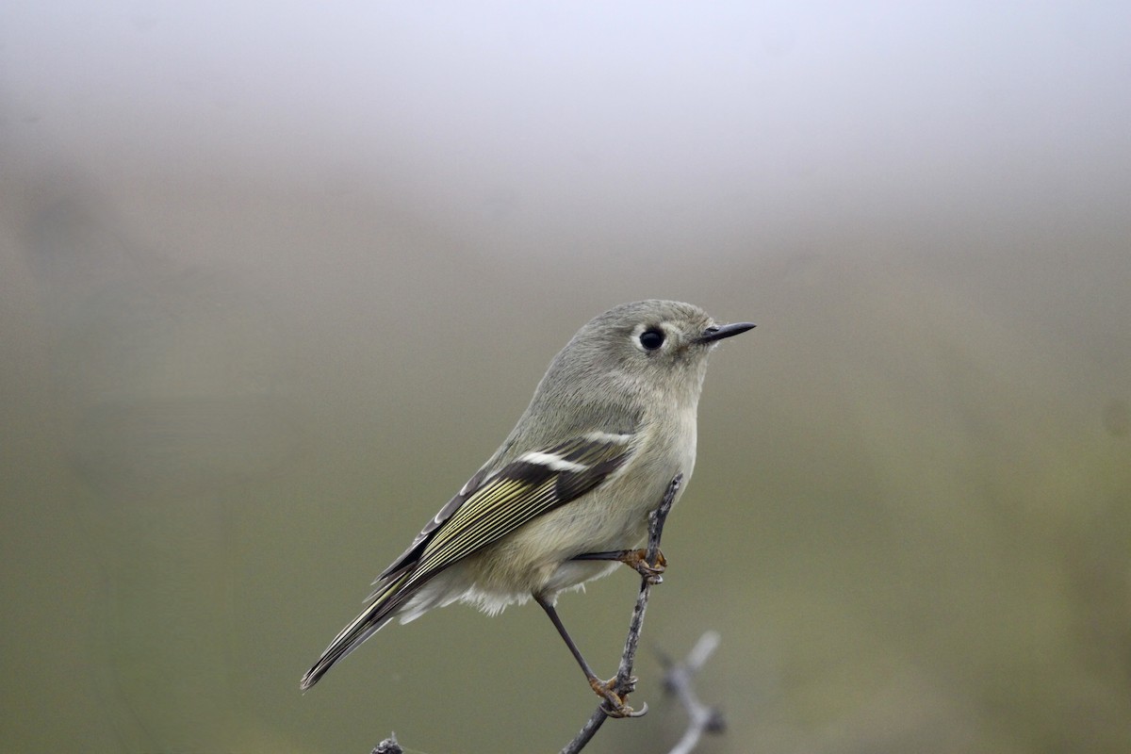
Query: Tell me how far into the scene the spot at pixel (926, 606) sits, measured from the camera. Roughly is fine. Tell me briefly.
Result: About 26 centimeters from the camera.
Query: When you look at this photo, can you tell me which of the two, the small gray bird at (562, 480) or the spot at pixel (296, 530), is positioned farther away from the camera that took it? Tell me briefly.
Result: I'd go with the spot at pixel (296, 530).
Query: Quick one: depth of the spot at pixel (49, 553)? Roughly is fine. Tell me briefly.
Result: The camera is 27 centimeters from the spot at pixel (49, 553).
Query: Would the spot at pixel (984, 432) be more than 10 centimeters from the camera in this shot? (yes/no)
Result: Yes.
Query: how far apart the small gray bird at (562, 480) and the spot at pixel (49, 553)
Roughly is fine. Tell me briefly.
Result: About 12 centimeters apart.
